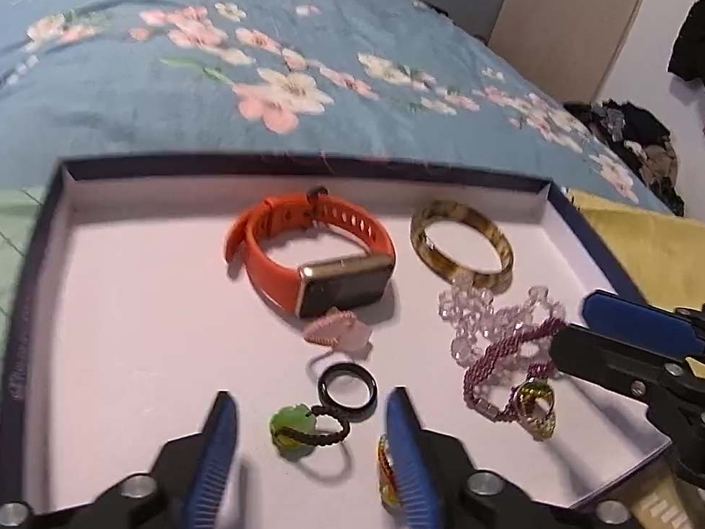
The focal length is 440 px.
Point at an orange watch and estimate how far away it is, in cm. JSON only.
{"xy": [355, 281], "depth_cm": 17.5}
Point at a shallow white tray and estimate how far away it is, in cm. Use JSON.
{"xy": [132, 323], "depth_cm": 16.2}
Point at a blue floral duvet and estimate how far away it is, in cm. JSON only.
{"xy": [128, 38], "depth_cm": 45.4}
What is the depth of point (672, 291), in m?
0.273
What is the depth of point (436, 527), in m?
0.069
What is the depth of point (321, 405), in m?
0.156
